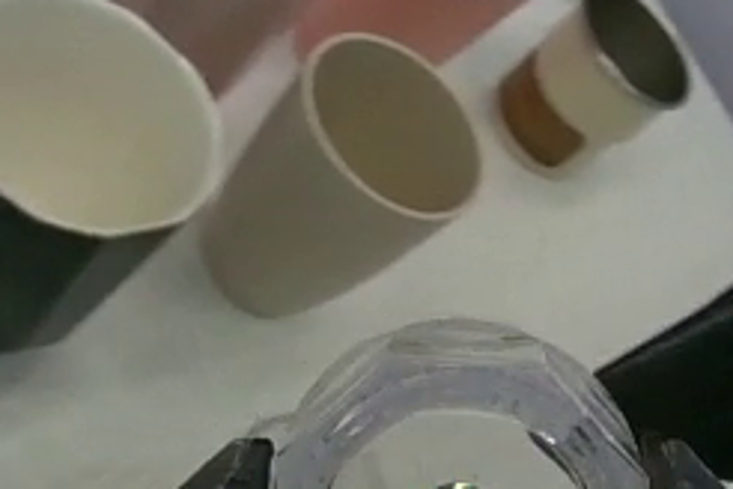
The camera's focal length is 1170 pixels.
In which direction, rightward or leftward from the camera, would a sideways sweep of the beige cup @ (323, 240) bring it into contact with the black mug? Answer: leftward
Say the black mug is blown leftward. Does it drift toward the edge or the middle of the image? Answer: the edge
